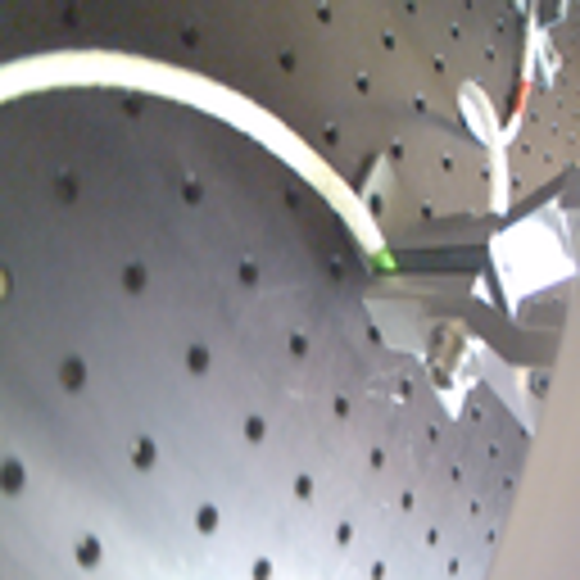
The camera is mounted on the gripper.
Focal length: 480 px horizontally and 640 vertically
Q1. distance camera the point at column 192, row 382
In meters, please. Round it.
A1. 0.13

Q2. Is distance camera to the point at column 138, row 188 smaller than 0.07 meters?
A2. No

